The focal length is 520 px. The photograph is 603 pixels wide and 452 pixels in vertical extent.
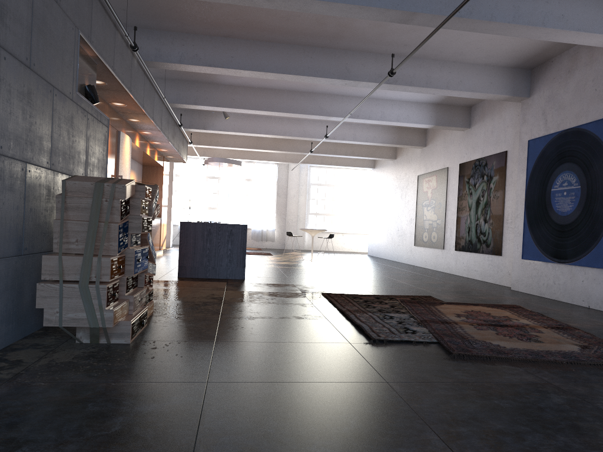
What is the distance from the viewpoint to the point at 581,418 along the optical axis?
2.77 metres

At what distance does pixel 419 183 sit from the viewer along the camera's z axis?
15435 millimetres

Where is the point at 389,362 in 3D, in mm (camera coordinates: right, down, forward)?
(475, 904, 3755)

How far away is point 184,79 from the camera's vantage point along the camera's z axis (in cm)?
1099

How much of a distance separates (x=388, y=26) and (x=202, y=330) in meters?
5.39

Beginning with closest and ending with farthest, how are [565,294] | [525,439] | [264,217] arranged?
[525,439] < [565,294] < [264,217]

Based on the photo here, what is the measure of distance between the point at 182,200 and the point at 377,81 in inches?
592

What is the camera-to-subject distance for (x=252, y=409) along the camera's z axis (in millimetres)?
2666

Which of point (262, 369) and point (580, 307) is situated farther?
point (580, 307)

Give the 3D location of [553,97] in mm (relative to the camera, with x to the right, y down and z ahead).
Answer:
(3780, -2298, 8592)

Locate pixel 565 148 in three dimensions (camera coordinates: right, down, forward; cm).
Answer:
(379, -140, 820)

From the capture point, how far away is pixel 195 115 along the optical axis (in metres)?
14.0

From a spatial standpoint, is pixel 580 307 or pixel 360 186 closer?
pixel 580 307

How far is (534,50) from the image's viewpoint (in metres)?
8.34

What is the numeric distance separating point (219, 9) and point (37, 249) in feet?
15.3

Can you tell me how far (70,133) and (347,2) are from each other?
325cm

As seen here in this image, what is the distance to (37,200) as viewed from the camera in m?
4.15

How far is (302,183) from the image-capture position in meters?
23.0

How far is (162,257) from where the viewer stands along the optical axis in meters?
13.8

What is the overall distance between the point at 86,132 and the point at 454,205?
9439 mm

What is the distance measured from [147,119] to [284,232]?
14.1 m

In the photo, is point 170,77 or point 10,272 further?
point 170,77

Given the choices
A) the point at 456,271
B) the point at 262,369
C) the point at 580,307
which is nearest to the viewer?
the point at 262,369
